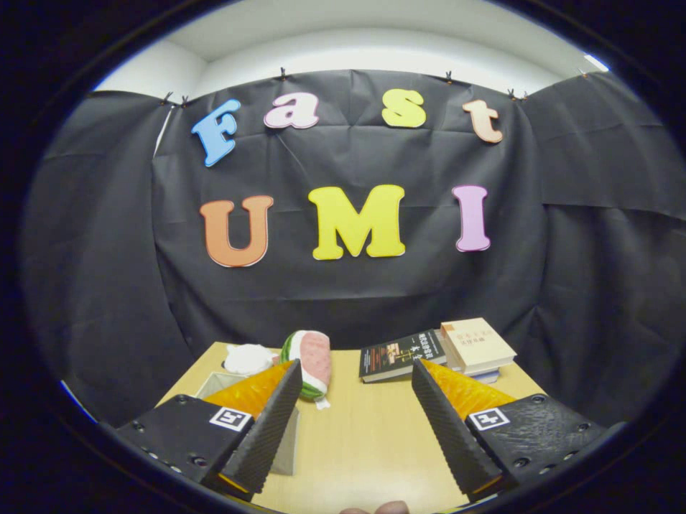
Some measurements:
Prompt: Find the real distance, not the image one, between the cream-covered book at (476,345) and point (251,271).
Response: 844 mm.

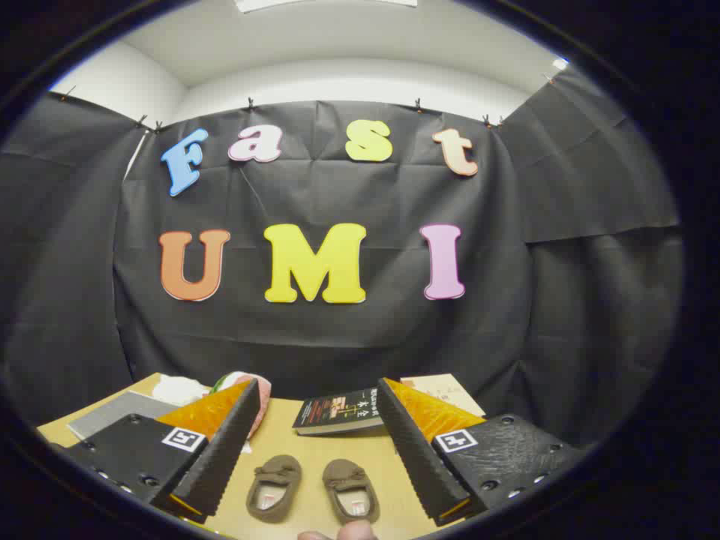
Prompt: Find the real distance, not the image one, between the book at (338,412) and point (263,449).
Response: 223 mm.

